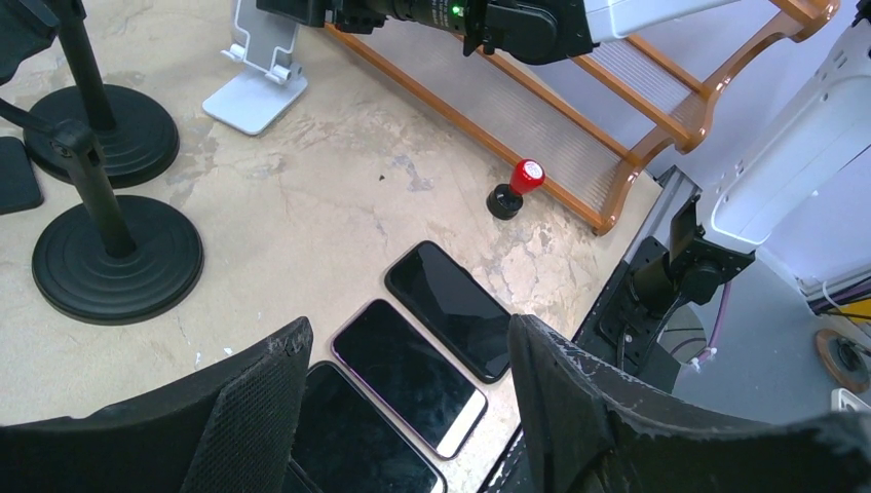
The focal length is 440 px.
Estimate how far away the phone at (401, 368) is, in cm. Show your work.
True size: about 14.5 cm
Opposite edges: (352, 321), (469, 433)
Apparent size = sqrt((469 - 352)^2 + (433 - 321)^2) = 162 px
Depth = focal length * true size / apparent size = 440 * 14.5 / 162 = 39.4 cm
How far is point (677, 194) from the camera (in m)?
0.704
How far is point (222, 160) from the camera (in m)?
0.434
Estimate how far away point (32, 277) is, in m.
0.326
